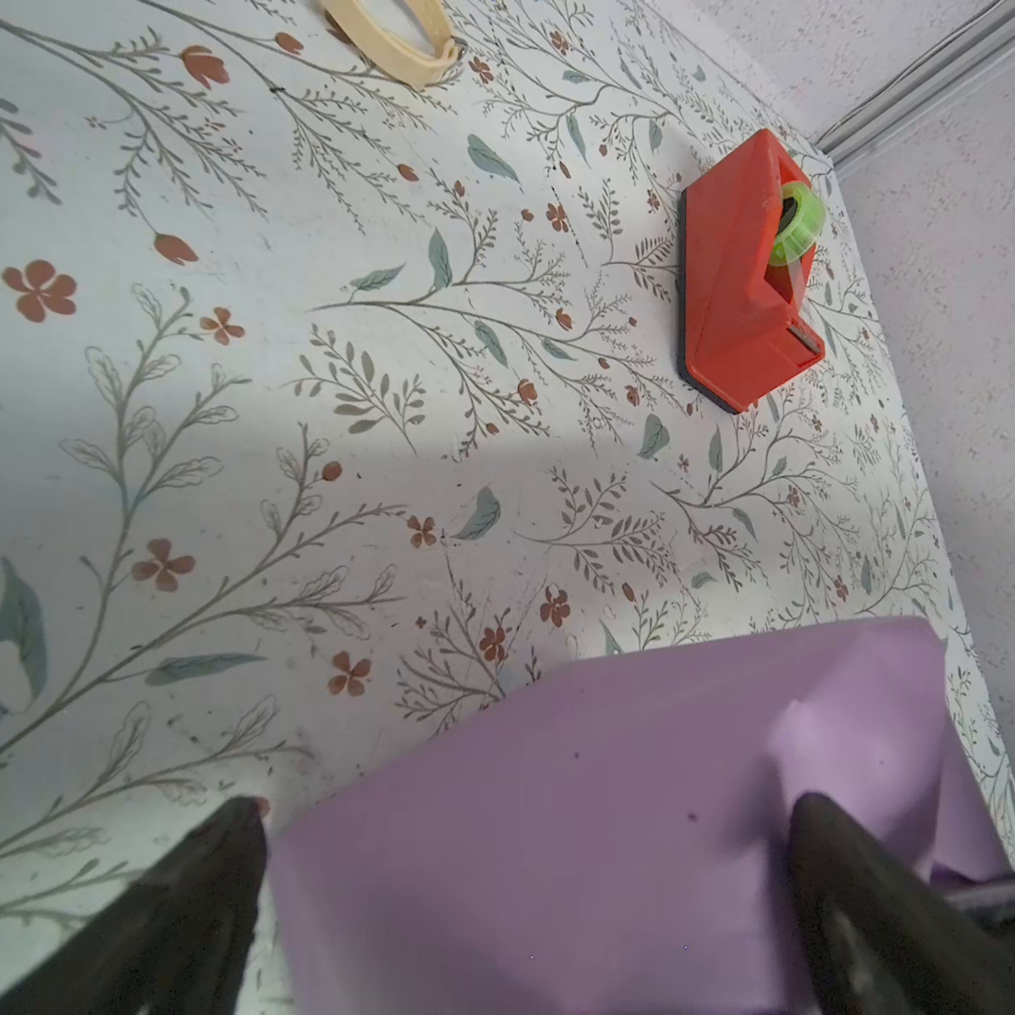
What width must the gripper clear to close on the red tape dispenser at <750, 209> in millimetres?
78 mm
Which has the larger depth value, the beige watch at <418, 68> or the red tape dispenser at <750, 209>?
The red tape dispenser
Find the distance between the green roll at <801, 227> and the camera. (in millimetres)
343 mm
